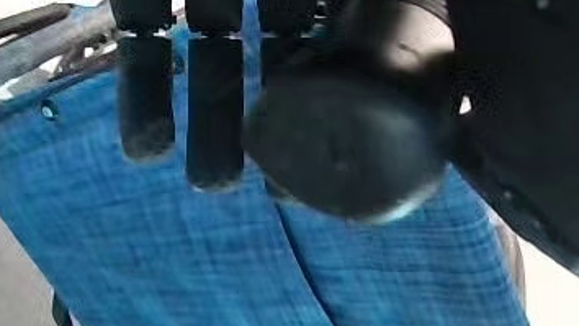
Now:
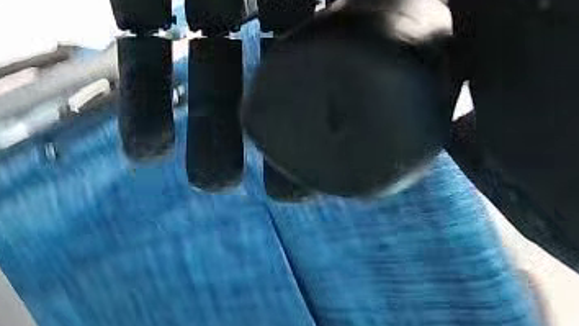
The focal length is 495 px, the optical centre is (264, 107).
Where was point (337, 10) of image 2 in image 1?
on the gripper
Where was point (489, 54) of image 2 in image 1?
on the gripper
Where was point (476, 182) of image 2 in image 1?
on the gripper
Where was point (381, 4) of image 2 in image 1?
on the gripper
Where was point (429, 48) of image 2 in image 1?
on the gripper
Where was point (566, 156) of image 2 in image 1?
on the gripper
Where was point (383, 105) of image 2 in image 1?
on the gripper
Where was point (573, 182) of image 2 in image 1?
on the gripper
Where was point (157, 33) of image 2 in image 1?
on the gripper
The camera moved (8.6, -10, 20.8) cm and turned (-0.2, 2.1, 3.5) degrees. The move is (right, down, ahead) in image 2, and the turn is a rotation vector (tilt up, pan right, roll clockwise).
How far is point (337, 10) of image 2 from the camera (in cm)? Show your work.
Same point in image 1: it moves with the camera, so can't triangulate
Depth by eye ≈ 6.3 cm
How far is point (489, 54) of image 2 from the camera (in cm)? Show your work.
Same point in image 1: it moves with the camera, so can't triangulate
Depth by eye ≈ 6.6 cm
